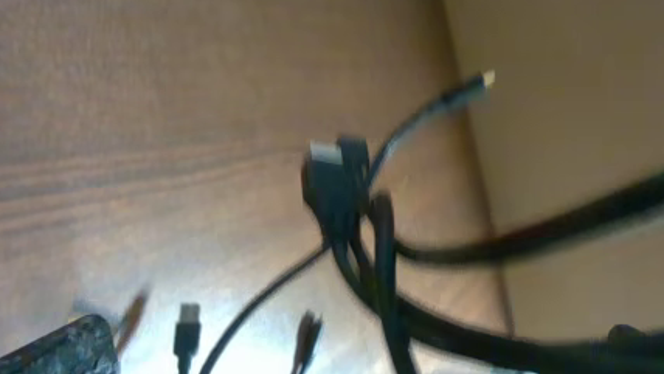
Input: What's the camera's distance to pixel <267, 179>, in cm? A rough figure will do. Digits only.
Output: 44
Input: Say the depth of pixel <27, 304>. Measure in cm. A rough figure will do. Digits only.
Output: 28
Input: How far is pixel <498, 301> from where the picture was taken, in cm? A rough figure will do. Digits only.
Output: 82
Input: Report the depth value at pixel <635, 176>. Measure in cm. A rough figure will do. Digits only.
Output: 71
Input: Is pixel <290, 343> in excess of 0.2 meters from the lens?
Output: Yes
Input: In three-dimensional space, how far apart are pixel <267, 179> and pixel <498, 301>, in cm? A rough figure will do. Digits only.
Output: 54
